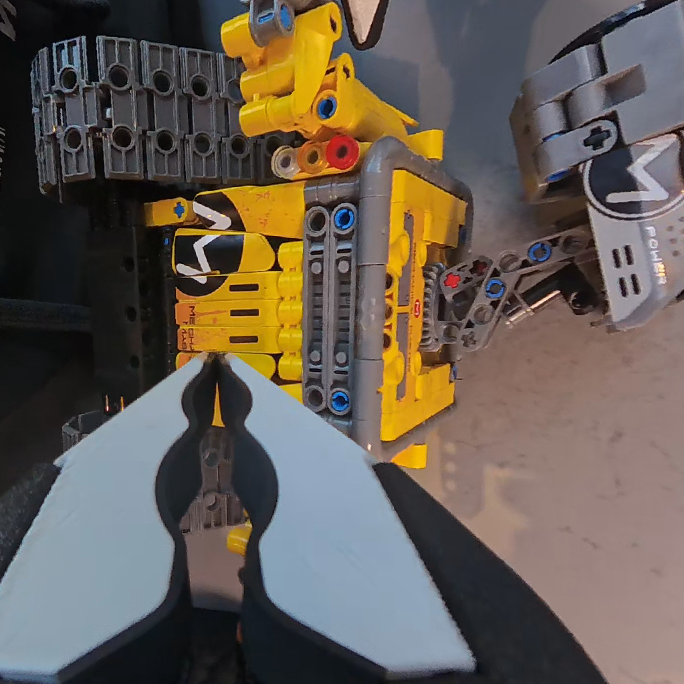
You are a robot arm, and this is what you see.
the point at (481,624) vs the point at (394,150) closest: point at (481,624)
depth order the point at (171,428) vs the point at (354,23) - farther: point at (354,23)
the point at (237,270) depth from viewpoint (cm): 16.3
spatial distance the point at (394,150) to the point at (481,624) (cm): 11.1
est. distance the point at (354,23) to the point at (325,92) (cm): 2.4
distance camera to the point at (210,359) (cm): 13.3
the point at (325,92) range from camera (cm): 14.0
